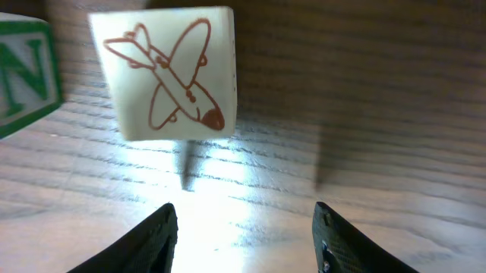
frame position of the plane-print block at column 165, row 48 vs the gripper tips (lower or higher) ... higher
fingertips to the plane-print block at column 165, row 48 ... 70mm
